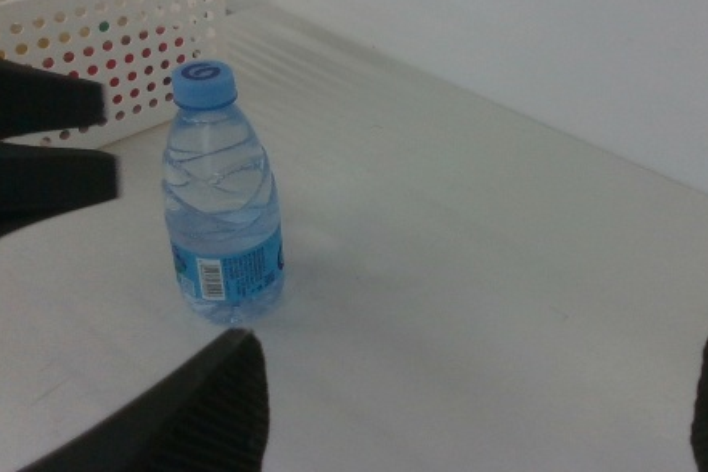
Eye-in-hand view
Input: So how far away from us is the blue cap near column 203, row 77 in this picture?
Output: 0.390 meters.
Input: Could you tell me the width of the blue cap near column 203, row 77?
Output: 0.031 meters.
Input: How far is the bottle near column 217, row 175 from where the picture was taken?
Output: 0.412 meters.
